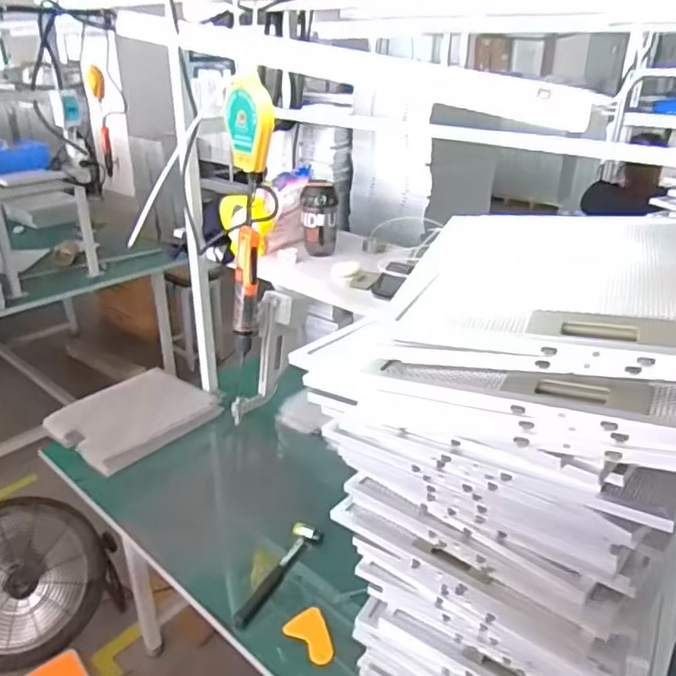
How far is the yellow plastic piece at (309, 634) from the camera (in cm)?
101.8
